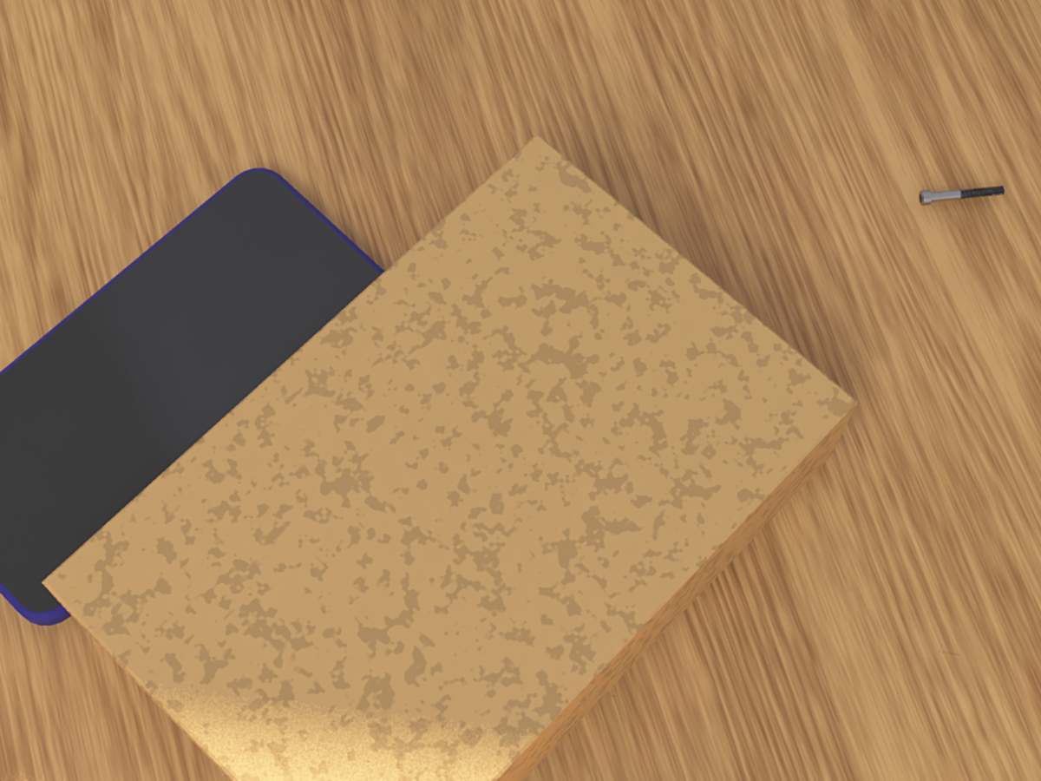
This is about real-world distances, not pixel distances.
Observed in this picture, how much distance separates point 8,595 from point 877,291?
265 millimetres

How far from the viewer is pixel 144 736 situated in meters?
0.46

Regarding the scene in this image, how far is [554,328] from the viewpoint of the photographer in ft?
1.51

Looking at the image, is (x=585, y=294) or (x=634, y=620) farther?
(x=585, y=294)

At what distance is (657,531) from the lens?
439 millimetres

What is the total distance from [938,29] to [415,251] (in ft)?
0.65

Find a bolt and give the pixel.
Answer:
(959, 194)

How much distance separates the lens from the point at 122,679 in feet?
1.54

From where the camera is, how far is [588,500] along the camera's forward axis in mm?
443

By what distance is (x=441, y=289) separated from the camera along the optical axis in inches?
18.31

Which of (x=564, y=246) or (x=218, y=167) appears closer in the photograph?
(x=564, y=246)

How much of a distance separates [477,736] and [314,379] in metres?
0.10

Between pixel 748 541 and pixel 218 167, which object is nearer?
pixel 748 541

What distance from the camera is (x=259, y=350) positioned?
1.632ft

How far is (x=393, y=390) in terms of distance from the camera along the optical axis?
454mm

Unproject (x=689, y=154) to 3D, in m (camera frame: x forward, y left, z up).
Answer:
(0.533, -0.052, 0.073)

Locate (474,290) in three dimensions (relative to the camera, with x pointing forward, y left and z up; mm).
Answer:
(465, 12, 27)

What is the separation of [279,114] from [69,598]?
0.582ft
